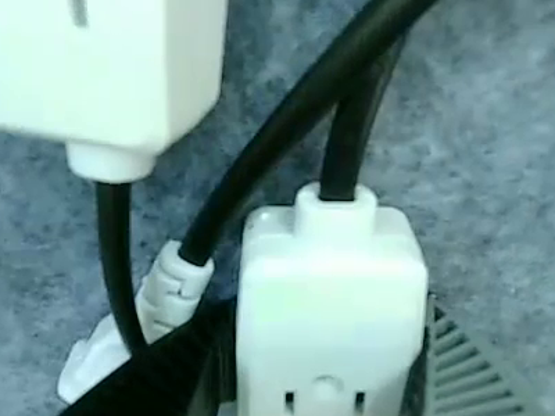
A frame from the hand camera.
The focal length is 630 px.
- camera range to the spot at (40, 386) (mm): 128
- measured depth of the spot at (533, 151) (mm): 95
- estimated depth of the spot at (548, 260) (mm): 107
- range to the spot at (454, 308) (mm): 114
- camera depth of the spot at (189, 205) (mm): 101
